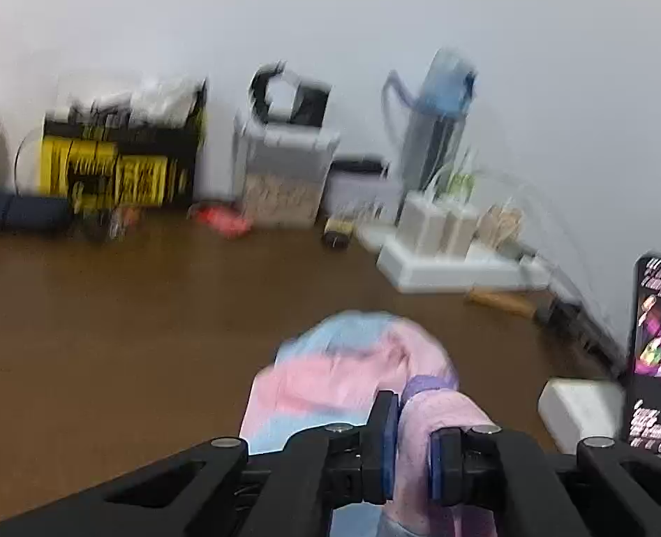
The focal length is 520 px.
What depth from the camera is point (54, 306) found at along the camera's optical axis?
0.39 metres

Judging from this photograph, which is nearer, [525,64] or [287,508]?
[287,508]

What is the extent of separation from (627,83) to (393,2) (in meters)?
0.46

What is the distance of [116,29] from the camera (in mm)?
556

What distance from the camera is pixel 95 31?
21.58 inches

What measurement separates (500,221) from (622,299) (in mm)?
573

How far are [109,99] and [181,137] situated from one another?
10.5cm

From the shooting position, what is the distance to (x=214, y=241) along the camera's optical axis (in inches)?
22.22

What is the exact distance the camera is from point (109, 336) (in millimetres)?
375

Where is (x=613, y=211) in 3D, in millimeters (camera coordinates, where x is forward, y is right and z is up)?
(879, 529, 111)

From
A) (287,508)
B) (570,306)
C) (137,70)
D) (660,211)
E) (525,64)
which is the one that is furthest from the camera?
(660,211)

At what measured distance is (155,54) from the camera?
0.58 meters

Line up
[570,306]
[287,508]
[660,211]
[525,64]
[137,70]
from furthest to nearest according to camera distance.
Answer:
[660,211] > [525,64] > [137,70] > [570,306] > [287,508]

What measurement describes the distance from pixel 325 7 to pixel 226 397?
1.643 feet

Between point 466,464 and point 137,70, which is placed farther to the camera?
point 137,70

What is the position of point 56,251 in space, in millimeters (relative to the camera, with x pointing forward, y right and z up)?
(477, -279, 17)

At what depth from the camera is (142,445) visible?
0.941 ft

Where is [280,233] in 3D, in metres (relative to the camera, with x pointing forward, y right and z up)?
(0.614, -0.060, 0.041)

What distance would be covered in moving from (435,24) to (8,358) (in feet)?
2.09

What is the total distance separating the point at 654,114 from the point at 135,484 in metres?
1.02

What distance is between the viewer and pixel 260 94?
594 millimetres

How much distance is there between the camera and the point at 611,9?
0.69 m
